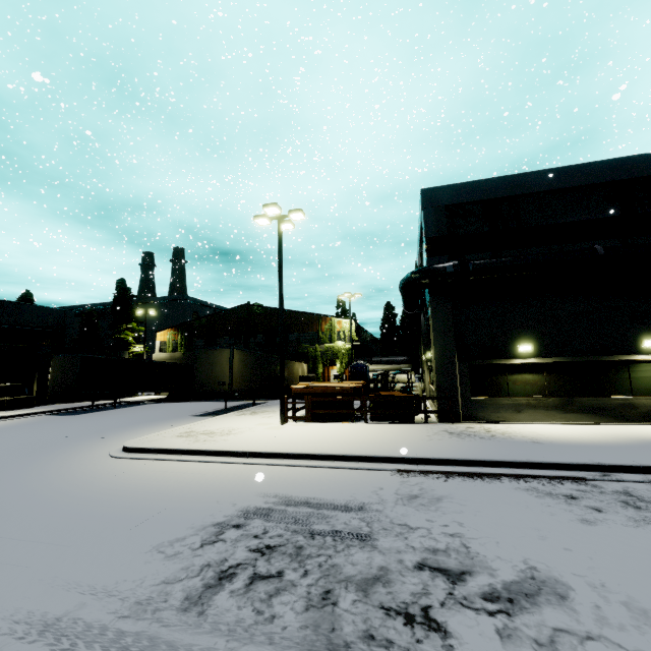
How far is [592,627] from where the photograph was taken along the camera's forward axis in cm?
335

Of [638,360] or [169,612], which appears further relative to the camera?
[638,360]

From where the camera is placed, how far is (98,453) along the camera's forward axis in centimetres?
1149

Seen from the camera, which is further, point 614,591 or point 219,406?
point 219,406

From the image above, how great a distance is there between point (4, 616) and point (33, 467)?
8142 mm

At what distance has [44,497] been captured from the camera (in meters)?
7.44

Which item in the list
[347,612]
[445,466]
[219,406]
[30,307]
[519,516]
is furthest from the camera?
[30,307]

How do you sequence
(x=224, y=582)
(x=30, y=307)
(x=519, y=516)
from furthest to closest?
1. (x=30, y=307)
2. (x=519, y=516)
3. (x=224, y=582)

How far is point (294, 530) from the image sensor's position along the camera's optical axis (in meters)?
5.54

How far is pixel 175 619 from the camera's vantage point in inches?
143

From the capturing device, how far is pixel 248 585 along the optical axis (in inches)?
165

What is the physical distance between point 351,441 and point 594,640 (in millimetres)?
7816

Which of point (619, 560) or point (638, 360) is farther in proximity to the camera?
point (638, 360)

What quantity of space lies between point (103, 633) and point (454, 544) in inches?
181

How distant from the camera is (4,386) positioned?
24.0 meters

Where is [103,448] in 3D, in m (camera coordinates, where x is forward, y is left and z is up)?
(12.27, 8.38, -4.62)

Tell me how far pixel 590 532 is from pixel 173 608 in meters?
6.16

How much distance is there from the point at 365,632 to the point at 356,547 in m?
1.60

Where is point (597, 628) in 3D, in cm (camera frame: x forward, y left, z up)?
(334, -279, -310)

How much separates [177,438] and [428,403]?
623 inches

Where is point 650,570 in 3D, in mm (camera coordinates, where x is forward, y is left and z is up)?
(4223, -4216, -3174)

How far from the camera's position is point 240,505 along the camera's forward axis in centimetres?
670

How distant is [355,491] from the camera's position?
7176 mm
